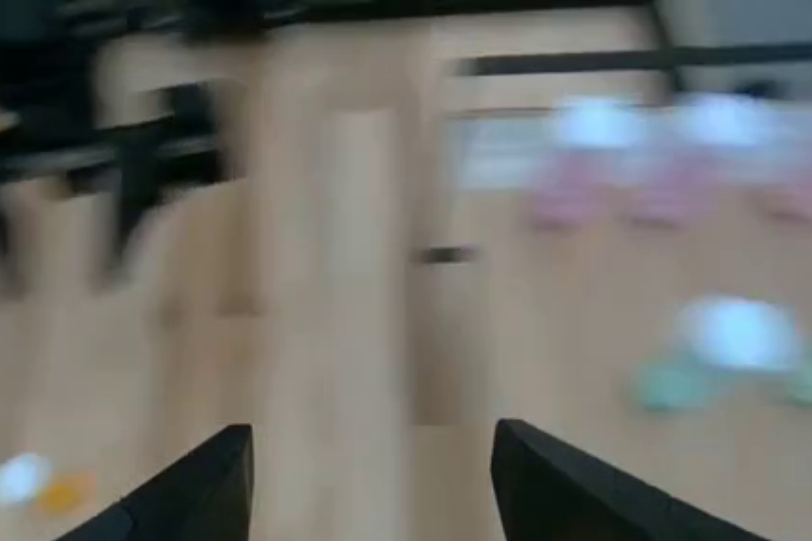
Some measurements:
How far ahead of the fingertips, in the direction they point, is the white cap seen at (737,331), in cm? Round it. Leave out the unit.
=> 10
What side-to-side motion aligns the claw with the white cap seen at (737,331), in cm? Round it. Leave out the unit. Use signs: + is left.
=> -13
